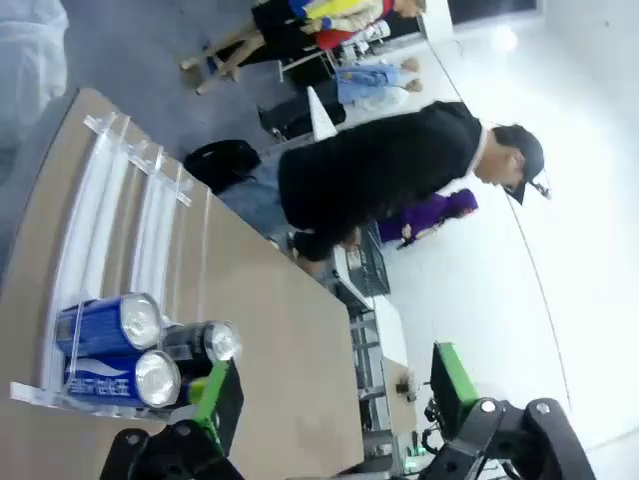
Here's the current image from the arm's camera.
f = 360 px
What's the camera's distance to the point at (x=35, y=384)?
Along the camera's viewing axis, the point at (x=35, y=384) is 10.5 in out.

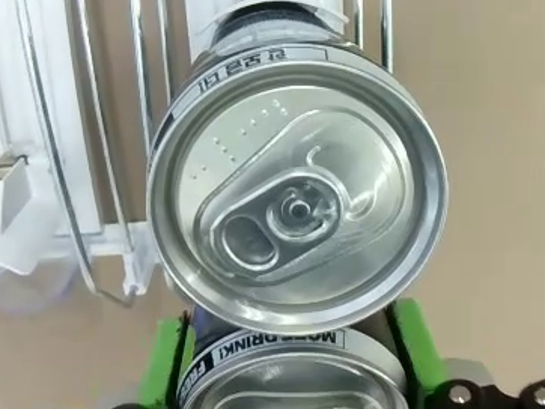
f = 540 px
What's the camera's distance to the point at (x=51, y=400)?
Along the camera's viewing axis, the point at (x=51, y=400) is 12.1 in out.

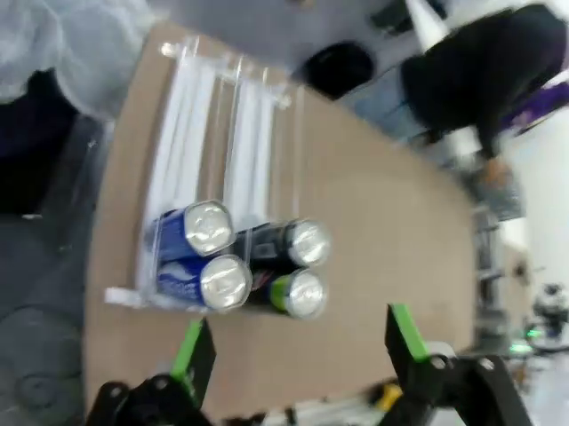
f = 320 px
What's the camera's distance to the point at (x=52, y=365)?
Along the camera's viewing axis, the point at (x=52, y=365) is 35.0 in out.

